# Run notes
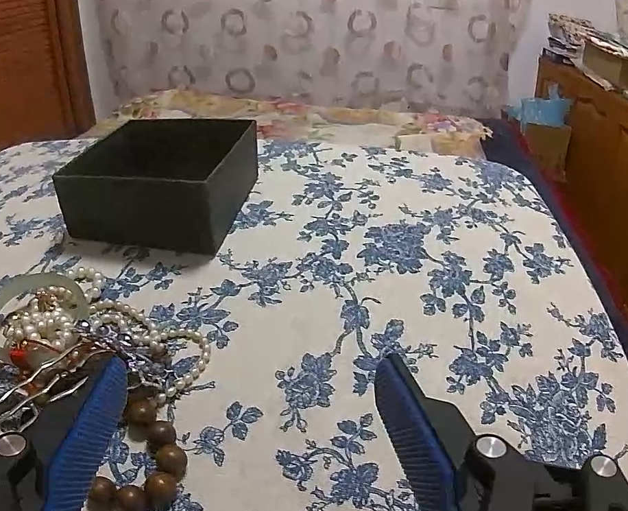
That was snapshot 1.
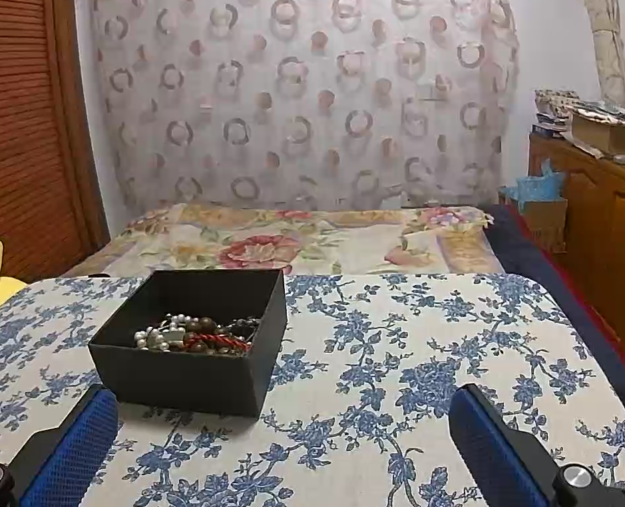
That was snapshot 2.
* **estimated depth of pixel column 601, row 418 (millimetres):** 231
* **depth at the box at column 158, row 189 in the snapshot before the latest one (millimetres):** 258
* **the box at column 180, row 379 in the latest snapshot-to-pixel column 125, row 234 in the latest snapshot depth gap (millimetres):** 1116
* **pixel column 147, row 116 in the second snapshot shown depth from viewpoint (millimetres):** 2085
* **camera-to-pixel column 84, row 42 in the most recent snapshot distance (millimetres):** 1876
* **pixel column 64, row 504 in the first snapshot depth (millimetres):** 59
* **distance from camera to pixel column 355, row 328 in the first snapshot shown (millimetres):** 239
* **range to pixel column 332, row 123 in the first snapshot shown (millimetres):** 1321
